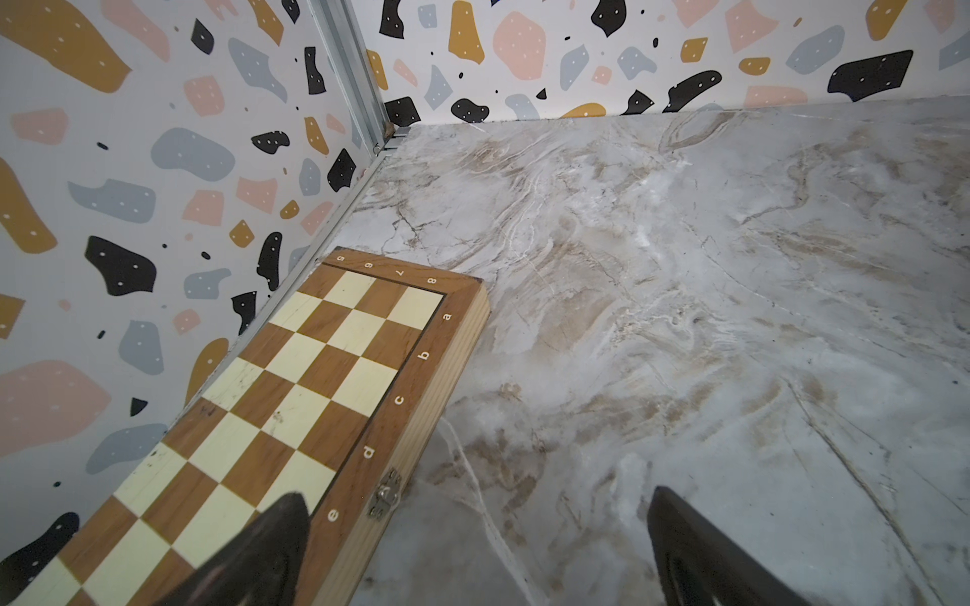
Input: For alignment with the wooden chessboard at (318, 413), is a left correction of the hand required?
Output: Yes
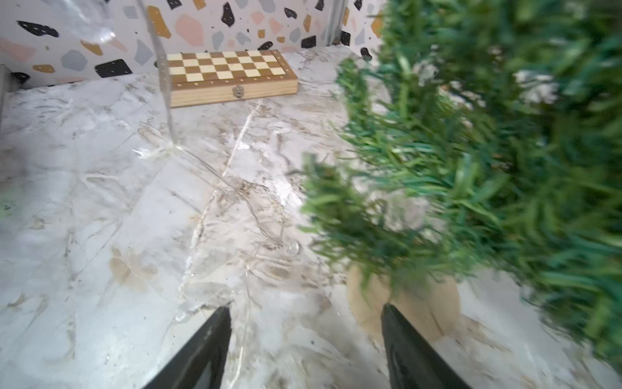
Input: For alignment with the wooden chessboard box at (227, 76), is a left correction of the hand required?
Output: Yes
